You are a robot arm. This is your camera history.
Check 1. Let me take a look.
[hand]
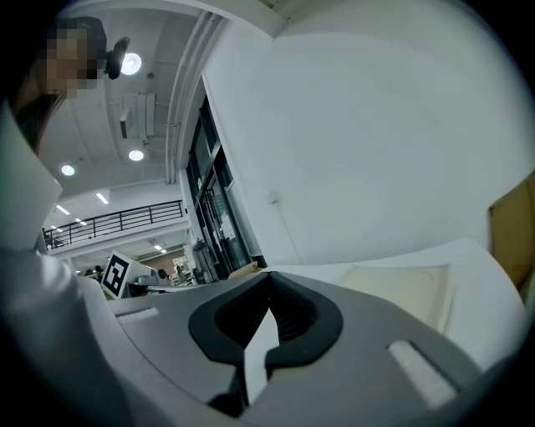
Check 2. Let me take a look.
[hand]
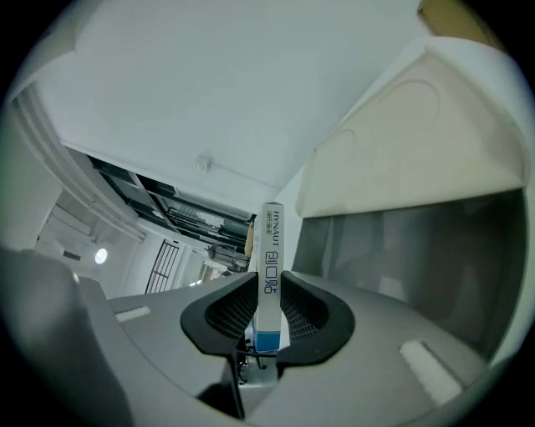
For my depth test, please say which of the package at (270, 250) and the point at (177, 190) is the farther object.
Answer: point at (177, 190)
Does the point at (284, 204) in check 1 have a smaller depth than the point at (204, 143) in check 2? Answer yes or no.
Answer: no
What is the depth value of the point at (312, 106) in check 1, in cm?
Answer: 54.9
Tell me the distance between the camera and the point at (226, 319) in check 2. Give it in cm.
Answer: 6.3
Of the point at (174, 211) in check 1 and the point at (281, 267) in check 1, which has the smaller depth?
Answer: point at (281, 267) in check 1
